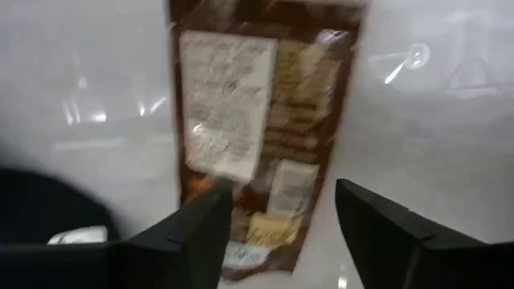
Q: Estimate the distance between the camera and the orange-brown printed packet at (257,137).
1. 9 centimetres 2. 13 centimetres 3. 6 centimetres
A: 2
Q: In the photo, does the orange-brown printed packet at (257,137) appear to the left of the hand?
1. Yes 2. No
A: 1
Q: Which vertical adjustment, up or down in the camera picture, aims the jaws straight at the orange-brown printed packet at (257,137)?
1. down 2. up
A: 2
